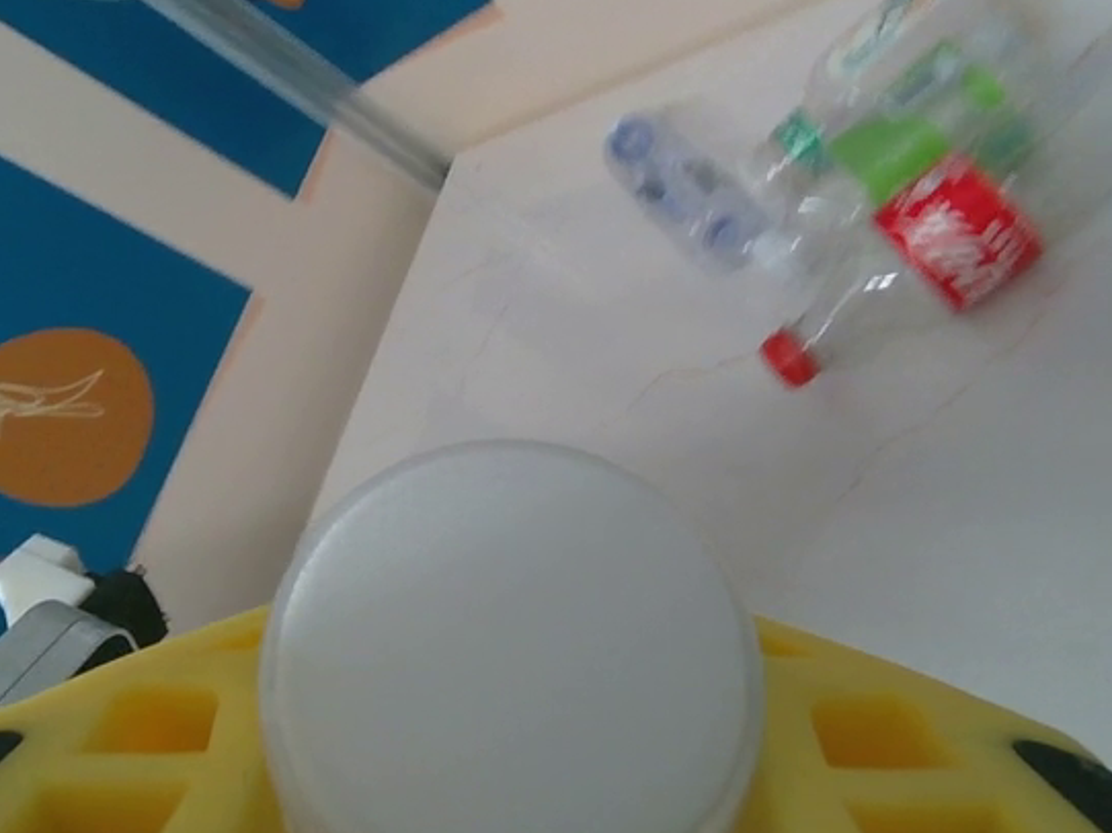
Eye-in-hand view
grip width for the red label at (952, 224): 0.058 m.
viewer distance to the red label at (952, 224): 0.348 m.
